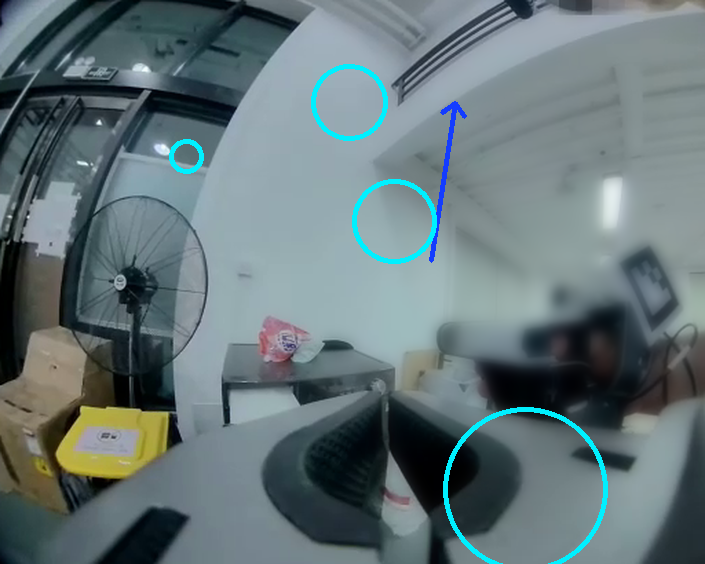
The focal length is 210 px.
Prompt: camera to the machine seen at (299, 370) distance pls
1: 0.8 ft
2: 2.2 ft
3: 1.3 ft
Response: 2

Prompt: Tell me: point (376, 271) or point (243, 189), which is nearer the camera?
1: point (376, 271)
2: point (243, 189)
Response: 2

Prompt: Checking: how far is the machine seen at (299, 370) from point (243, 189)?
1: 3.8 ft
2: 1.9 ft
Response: 1

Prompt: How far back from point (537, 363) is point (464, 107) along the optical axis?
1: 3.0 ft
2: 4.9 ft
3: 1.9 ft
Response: 1

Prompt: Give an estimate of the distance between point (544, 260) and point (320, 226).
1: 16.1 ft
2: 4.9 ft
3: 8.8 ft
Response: 1

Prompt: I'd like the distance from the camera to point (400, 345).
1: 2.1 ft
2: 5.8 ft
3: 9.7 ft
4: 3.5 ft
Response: 2

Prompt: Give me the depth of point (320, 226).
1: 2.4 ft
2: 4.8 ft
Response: 2

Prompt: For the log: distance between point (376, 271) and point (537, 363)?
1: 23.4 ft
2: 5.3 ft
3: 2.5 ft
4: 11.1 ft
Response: 2

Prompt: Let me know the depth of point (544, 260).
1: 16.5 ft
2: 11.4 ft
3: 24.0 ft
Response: 2

